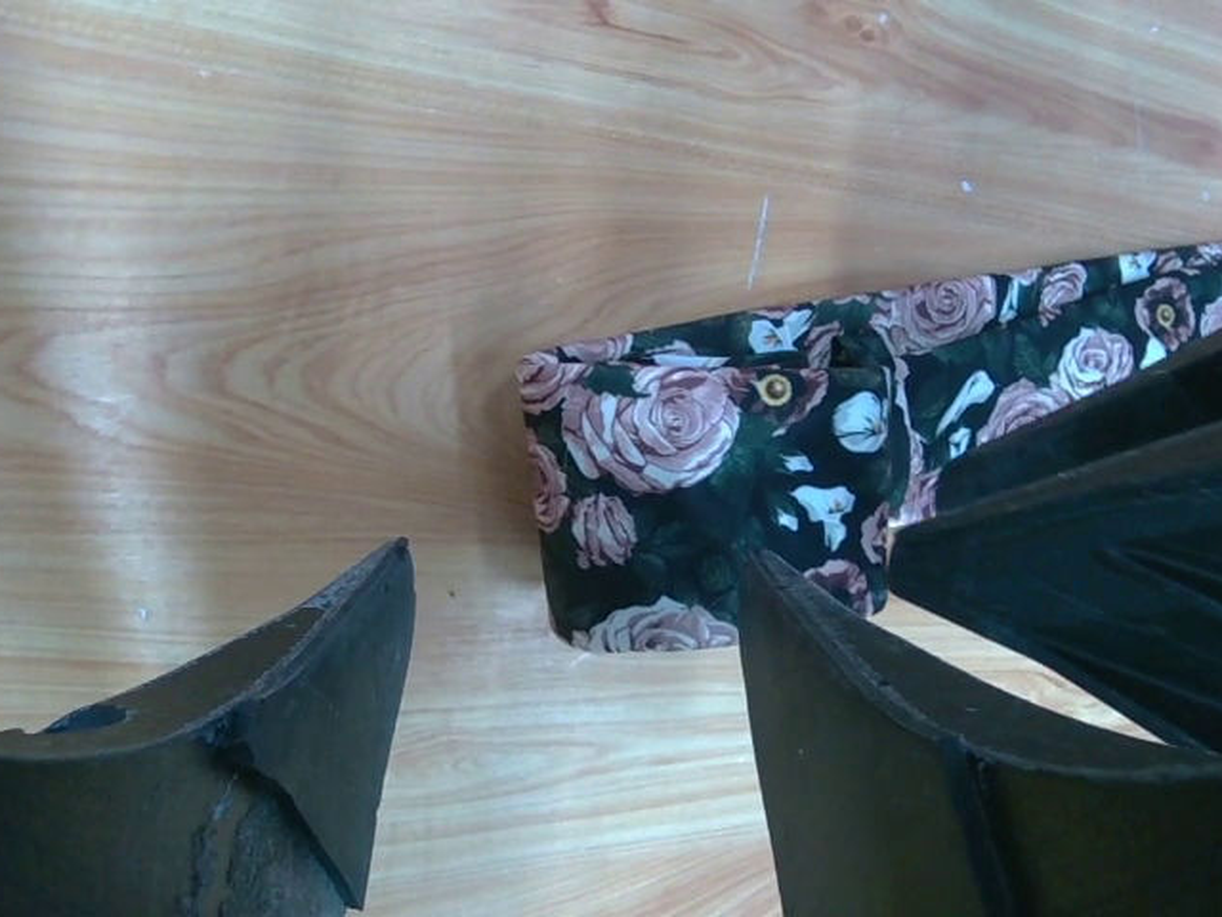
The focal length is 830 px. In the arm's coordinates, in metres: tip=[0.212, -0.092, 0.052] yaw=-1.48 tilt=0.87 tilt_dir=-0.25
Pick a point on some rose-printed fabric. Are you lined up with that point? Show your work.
Rose-printed fabric: at (751, 430)
Where the gripper would land, going straight down: (549, 548)
Error right in the picture ≈ 0.033 m
Error up in the picture ≈ 0.024 m
Picture right, in the arm's axes = (cos(yaw), sin(yaw)) = (cos(-1.48), sin(-1.48)) = (0.091, -0.996)
Picture up, in the arm's axes = (-sin(yaw), cos(yaw)) = (0.996, 0.091)
Move = error right × picture right + error up × picture up = 0.033 × (0.091, -0.996) + 0.024 × (0.996, 0.091) = (0.027, -0.031) m
New position = tip + move = (0.212, -0.092) + (0.027, -0.031) = (0.239, -0.123) m
Length of the move = √(0.027² + (-0.031)²) = 0.041 m
Lined up (within 0.02 m)? 0.041 ≥ 0.02, so no
